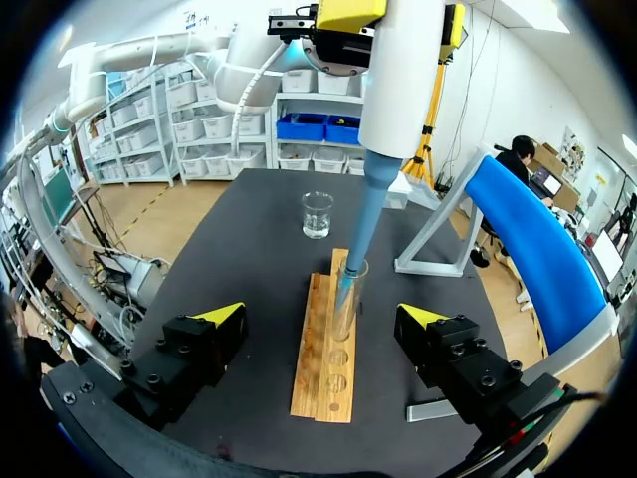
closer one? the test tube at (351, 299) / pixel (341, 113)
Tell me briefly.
the test tube at (351, 299)
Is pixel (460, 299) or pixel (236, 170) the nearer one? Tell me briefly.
Pixel (460, 299) is closer to the camera.
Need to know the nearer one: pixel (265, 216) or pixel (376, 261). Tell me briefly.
Pixel (376, 261) is nearer the lens.
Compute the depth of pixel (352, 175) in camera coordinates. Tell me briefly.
Roughly 28.0in.
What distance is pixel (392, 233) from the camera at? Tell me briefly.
Its depth is about 19.2in.
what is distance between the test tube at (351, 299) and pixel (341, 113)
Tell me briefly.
The distance is about 90.5in.
